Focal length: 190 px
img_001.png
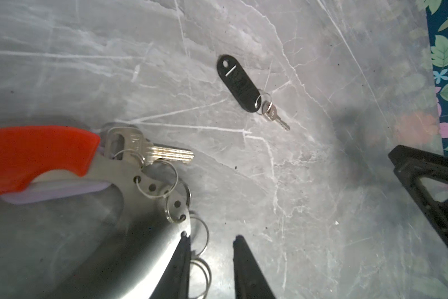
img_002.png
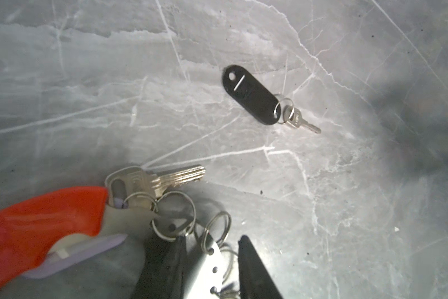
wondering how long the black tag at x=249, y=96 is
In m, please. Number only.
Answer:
0.050
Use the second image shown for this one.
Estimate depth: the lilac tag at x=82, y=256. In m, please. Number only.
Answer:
0.089
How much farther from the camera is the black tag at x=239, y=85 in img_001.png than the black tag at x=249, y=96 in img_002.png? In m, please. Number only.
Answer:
0.021
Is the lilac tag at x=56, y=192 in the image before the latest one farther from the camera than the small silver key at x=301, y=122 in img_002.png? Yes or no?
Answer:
No
